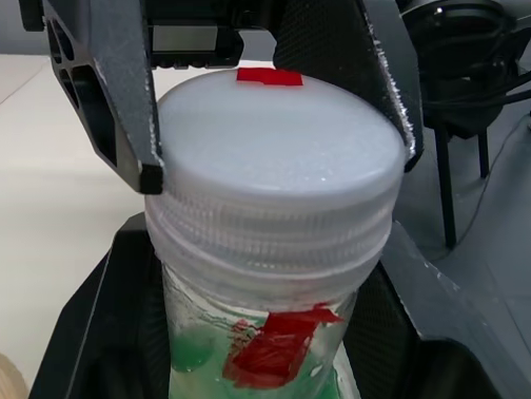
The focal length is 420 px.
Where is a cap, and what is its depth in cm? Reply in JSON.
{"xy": [326, 164], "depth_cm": 5.3}
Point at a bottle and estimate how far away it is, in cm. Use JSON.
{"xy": [269, 223], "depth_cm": 4.9}
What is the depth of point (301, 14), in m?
0.101
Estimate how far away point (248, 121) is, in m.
0.062
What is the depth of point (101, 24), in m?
0.067
